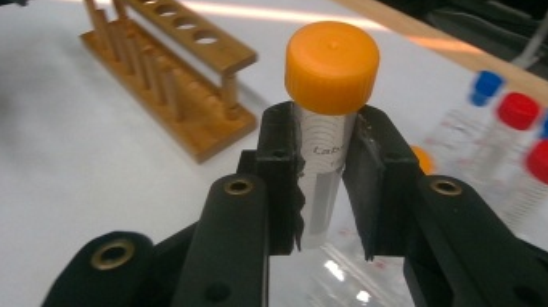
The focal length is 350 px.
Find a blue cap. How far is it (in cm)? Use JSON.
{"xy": [487, 85], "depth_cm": 21.6}
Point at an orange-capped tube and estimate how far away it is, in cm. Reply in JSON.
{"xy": [333, 53], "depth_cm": 6.6}
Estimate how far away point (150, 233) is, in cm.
25.2
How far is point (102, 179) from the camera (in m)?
0.283
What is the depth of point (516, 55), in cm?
163.5
